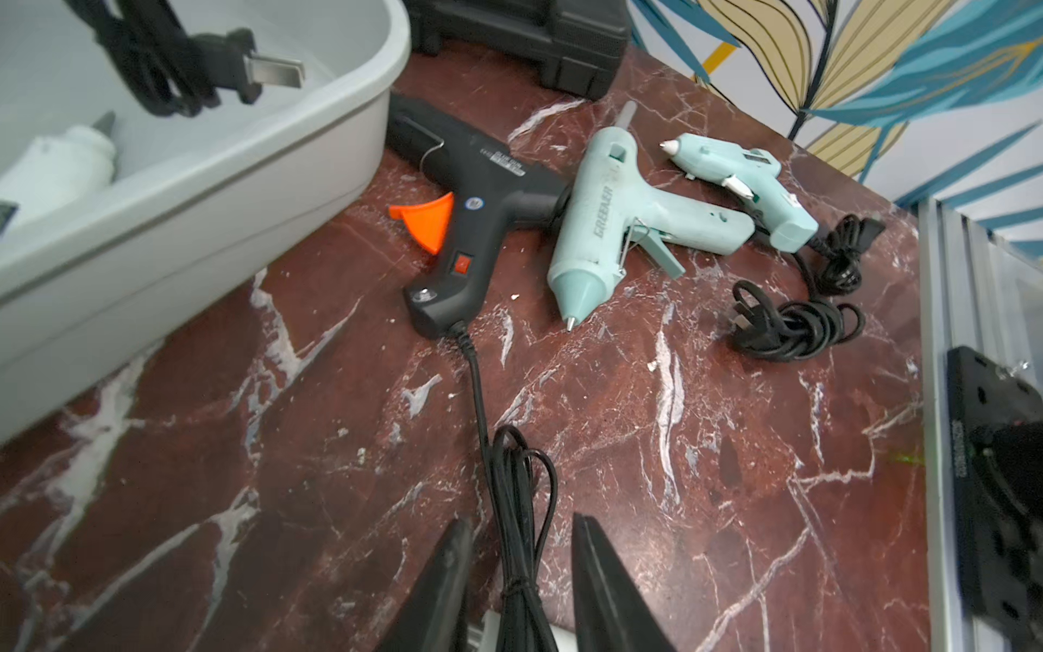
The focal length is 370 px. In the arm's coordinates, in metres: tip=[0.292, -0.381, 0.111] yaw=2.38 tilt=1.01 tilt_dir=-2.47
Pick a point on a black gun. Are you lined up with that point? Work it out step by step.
Black gun: at (485, 209)
Where the gripper would land if it went straight down: (476, 539)
Error right in the picture ~ -0.009 m, ignoring height (the point only appears right of the landing spot because of the viewpoint)
Error up in the picture ~ 0.169 m
Picture right, in the arm's axes = (cos(yaw), sin(yaw)) = (cos(2.38), sin(2.38)) = (-0.724, 0.690)
Picture up, in the arm's axes = (-sin(yaw), cos(yaw)) = (-0.690, -0.724)
Move = error right * picture right + error up * picture up = -0.009 * (-0.724, 0.690) + 0.169 * (-0.690, -0.724) = (-0.110, -0.129) m
Target = tip + move = (0.292, -0.381) + (-0.110, -0.129) = (0.182, -0.510) m
Length of the move = sqrt((-0.110)**2 + (-0.129)**2) = 0.170 m
Lined up (within 0.02 m)? 0.170 >= 0.02, so no
